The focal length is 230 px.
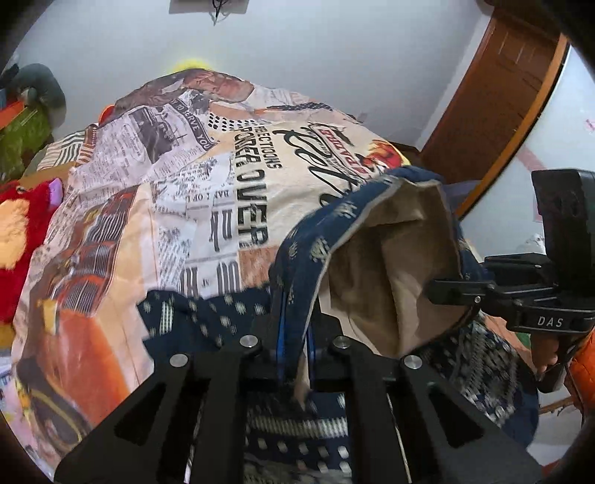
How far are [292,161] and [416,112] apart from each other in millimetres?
2027

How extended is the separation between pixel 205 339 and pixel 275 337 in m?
0.176

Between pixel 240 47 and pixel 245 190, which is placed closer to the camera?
pixel 245 190

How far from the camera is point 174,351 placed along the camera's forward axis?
200 millimetres

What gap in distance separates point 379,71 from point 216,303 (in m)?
1.797

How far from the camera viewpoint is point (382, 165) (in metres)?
0.482

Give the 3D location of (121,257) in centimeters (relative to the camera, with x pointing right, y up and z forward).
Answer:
(-23.4, -2.4, 23.3)

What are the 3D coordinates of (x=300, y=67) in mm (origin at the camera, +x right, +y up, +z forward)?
(14, 1078, 1133)

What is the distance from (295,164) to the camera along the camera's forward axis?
346 mm

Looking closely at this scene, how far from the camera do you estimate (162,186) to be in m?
0.291

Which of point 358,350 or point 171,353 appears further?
point 171,353

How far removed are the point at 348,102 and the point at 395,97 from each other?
456mm

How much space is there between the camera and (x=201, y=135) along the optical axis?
1.380ft

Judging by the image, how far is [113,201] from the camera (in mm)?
263

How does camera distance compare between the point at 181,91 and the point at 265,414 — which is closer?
the point at 265,414

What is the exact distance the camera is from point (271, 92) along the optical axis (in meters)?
0.555

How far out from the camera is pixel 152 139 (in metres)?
0.361

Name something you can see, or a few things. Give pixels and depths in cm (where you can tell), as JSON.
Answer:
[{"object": "navy patterned garment", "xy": [308, 238], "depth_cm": 10.4}, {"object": "wooden door", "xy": [495, 93]}, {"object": "red plush toy", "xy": [18, 230]}, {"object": "printed bedspread", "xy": [208, 194], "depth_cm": 29.8}]
